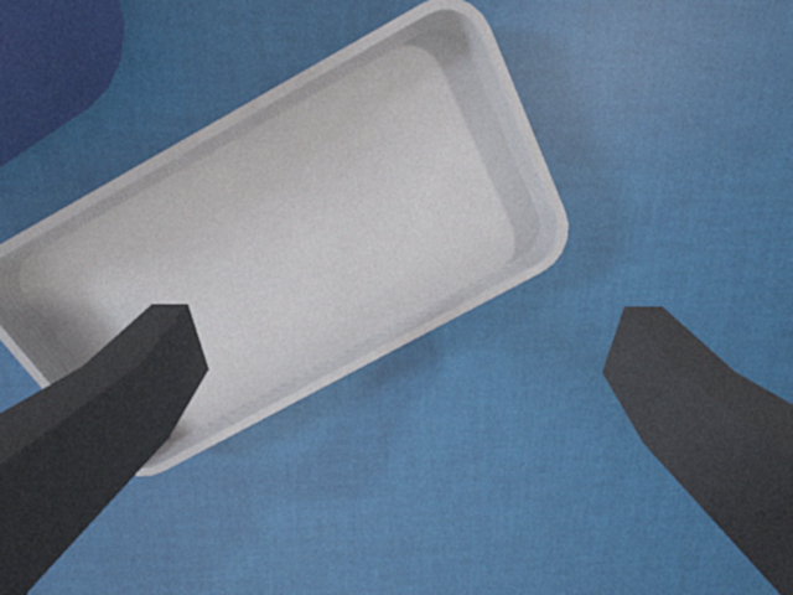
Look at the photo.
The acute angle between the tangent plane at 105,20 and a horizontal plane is 90 deg.
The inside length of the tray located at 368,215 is 0.163 m.
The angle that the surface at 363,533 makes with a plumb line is 90 deg.
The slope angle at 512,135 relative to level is 89 deg.
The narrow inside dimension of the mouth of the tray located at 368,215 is 0.078 m.
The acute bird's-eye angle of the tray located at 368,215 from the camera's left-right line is 28 deg.
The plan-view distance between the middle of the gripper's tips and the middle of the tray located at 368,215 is 0.036 m.
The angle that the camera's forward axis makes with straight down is 15 deg.
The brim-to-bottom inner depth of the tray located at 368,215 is 0.015 m.
